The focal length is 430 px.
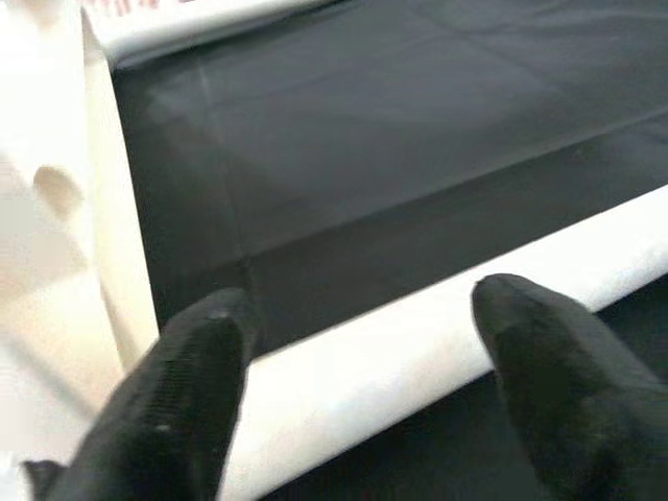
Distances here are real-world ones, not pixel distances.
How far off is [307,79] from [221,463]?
0.45 metres

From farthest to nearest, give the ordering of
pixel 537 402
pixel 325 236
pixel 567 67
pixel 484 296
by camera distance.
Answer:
pixel 567 67, pixel 325 236, pixel 484 296, pixel 537 402

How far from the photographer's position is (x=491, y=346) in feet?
0.29

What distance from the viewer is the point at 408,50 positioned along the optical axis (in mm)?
477

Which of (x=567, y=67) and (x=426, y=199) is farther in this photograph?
(x=567, y=67)

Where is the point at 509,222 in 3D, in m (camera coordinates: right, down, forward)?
(0.107, -0.016, 0.262)

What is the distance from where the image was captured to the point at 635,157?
29.0 centimetres

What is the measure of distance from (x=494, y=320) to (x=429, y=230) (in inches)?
7.29

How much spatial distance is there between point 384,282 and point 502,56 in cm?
32.1

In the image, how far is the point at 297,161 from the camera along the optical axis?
0.35m

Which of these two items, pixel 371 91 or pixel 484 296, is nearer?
pixel 484 296

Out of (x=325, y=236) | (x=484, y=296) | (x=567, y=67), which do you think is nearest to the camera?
(x=484, y=296)

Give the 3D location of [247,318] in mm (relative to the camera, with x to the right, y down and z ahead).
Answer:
(-19, 15, 88)

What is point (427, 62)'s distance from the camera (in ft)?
1.48

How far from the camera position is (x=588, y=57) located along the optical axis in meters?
0.40

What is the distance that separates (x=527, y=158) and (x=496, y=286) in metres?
0.25

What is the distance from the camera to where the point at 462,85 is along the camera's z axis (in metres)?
0.40

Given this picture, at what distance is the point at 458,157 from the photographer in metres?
0.32

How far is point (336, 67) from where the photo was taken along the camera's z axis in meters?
0.47

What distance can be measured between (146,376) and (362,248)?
8.20 inches

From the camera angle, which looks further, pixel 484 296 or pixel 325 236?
pixel 325 236

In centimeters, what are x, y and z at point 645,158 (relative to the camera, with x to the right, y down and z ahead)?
(21.1, -6.2, 28.7)
